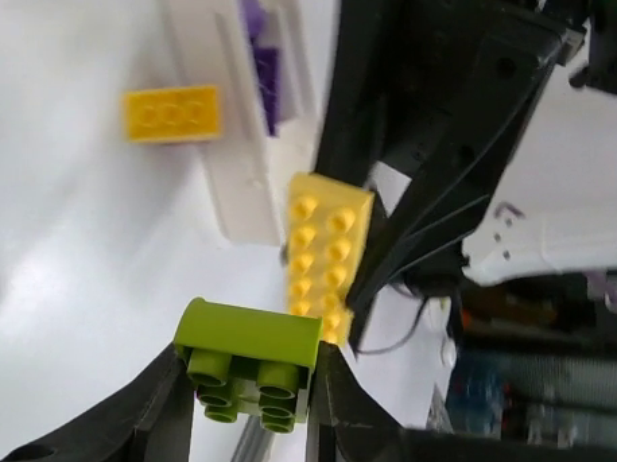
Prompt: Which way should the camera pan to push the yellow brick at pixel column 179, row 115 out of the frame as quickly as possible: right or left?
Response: right

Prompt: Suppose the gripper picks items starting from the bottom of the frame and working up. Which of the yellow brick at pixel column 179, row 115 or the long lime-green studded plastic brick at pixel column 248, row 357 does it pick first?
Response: the long lime-green studded plastic brick

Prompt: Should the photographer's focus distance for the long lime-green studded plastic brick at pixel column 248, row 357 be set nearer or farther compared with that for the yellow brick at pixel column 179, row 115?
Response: nearer

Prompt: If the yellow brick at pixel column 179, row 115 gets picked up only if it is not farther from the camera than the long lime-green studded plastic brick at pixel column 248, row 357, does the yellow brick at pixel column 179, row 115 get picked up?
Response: no

